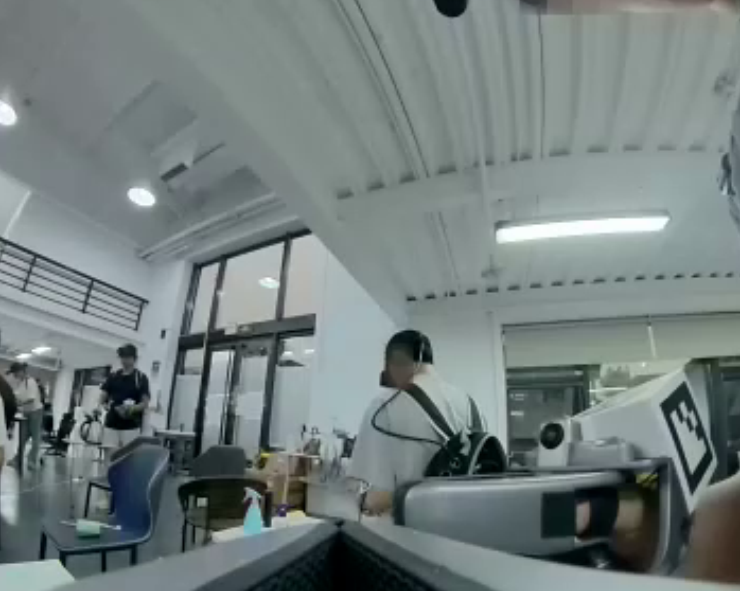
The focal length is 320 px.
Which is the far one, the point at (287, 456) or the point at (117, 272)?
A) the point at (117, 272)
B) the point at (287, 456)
A)
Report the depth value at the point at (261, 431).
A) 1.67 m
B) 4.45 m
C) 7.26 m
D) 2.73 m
B)
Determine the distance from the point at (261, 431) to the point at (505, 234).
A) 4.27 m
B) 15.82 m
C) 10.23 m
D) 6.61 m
A)
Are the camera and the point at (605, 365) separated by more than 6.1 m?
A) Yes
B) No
B)
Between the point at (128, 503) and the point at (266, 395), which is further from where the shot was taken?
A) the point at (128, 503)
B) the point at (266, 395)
B)
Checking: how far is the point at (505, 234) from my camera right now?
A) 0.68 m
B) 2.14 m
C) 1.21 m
B)
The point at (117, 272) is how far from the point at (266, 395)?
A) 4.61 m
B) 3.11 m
A)
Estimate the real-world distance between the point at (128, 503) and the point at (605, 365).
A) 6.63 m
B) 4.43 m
B)
